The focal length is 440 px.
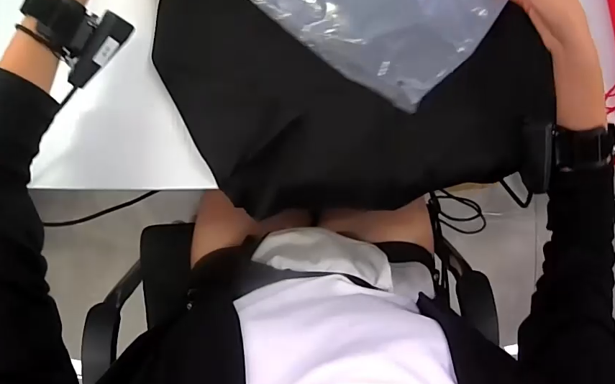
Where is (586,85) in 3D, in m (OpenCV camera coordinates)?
(0.240, -0.072, 0.312)

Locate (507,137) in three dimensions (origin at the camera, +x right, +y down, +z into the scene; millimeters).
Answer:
(187, -41, 380)

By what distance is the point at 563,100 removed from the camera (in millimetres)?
338

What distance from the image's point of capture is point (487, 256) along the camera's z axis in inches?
41.50

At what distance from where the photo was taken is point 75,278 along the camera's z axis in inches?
41.95

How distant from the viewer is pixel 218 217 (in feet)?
1.997

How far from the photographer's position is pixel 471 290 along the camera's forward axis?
0.520m

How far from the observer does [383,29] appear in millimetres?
349

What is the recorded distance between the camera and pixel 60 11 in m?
0.261

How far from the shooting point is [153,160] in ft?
1.214

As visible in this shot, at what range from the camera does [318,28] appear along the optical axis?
352 millimetres
